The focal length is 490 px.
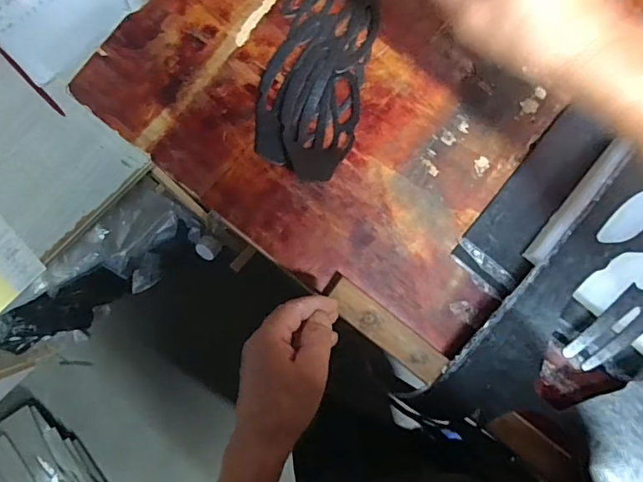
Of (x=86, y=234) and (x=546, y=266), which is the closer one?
(x=546, y=266)

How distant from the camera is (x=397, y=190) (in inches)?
21.66

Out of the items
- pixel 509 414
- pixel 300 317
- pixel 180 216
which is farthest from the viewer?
pixel 180 216

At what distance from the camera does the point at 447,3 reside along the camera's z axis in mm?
317

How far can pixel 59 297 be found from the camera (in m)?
1.000

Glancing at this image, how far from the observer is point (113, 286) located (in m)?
1.133

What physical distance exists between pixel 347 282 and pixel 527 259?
191 mm

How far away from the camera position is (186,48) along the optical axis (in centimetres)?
52.7

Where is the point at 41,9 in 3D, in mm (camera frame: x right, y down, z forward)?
(-394, -326, 633)

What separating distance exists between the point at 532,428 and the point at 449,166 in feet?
0.897

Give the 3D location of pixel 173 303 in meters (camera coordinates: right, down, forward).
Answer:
(-0.412, 0.171, 1.335)

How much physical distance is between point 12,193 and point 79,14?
0.269m

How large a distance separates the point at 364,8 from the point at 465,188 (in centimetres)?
23.3

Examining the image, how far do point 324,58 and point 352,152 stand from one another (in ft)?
0.357

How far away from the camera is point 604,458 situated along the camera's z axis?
0.523m

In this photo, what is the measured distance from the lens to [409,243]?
0.548 m

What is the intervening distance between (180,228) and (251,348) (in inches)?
32.84

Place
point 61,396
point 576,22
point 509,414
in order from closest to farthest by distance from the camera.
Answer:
point 576,22, point 509,414, point 61,396

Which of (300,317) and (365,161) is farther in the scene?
(365,161)

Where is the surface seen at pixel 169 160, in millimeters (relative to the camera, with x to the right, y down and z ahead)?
(-167, -89, 518)

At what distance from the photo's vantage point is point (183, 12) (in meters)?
0.525

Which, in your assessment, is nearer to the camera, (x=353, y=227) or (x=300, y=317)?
(x=300, y=317)

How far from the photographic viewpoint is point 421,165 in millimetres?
553
